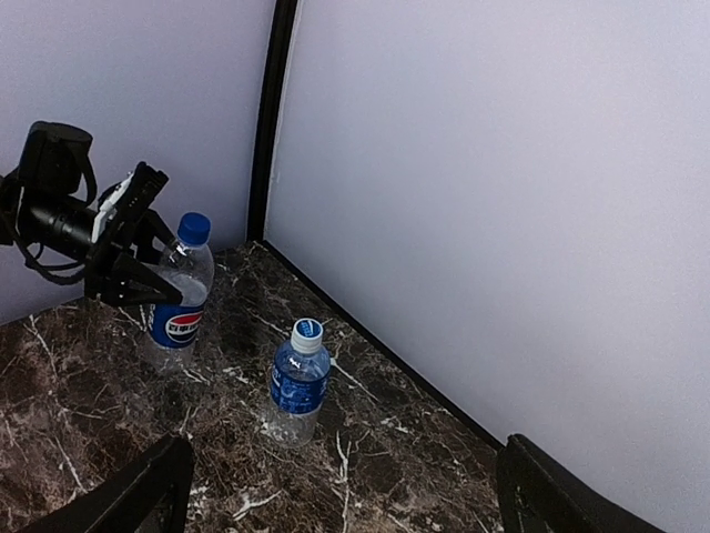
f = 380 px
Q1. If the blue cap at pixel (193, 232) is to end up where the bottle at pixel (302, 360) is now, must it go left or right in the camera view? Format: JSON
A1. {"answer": "right"}

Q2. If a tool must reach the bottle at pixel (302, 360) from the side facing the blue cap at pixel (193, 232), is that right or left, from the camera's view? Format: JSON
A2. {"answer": "left"}

